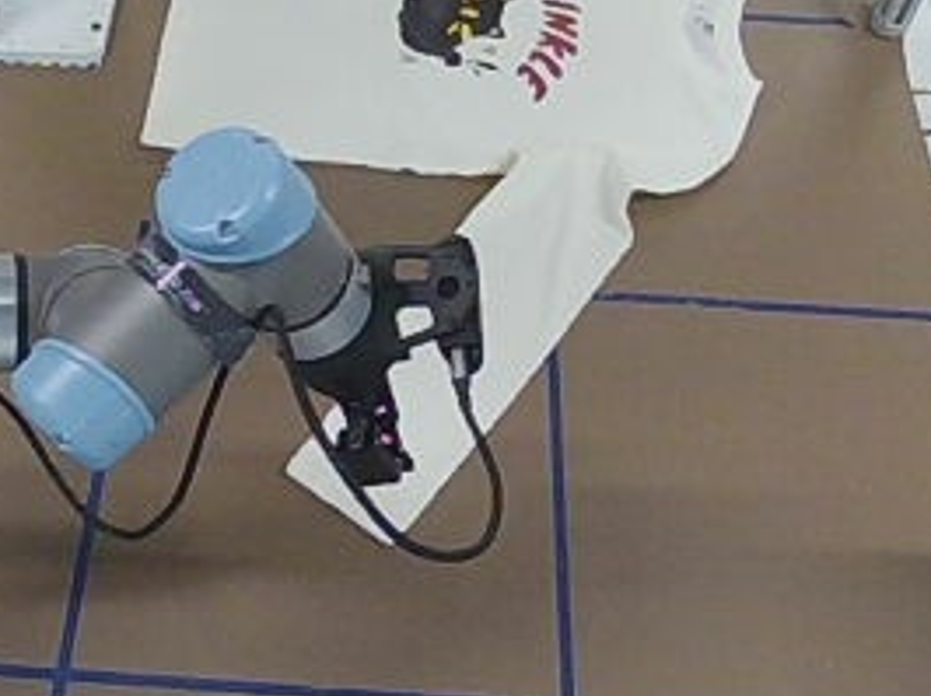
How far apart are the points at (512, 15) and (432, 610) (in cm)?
71.7
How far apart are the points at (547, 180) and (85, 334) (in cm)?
74.6
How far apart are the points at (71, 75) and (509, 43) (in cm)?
48.1
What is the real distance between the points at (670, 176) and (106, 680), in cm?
73.5
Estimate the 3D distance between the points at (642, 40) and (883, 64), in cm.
26.1
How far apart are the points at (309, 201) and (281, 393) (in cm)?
51.2
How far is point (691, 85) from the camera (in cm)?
139.4
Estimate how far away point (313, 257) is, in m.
0.69
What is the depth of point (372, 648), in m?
1.03
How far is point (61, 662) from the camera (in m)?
1.03
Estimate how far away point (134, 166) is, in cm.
132.9
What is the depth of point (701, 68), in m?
1.41
